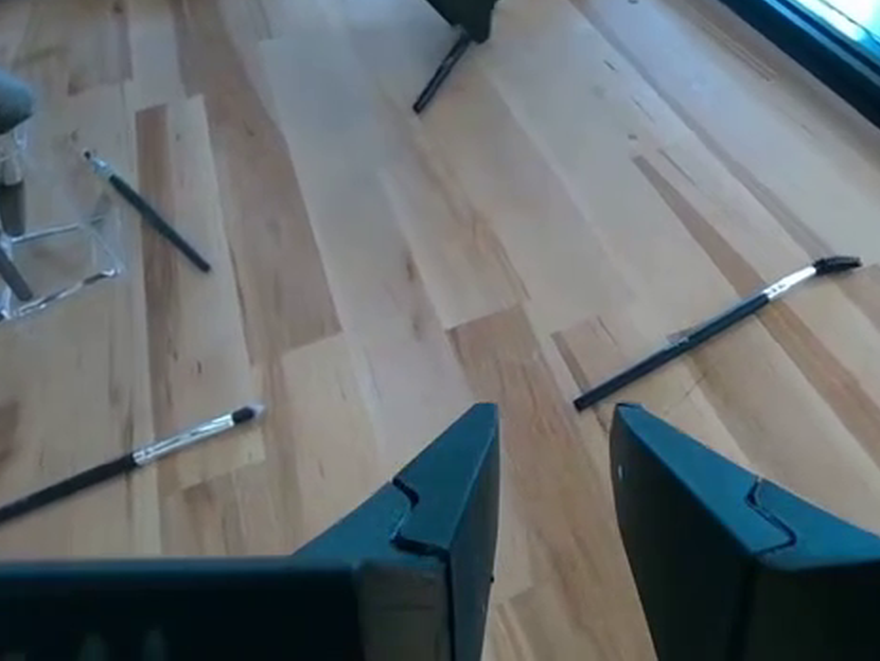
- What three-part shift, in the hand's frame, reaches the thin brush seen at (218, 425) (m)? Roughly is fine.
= left by 0.13 / down by 0.08 / forward by 0.13
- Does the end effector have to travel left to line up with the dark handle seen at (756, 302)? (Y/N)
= N
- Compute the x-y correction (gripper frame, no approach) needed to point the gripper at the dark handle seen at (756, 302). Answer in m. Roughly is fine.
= right by 0.10 / down by 0.04
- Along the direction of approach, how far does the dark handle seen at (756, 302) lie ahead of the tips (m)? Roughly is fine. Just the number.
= 0.17
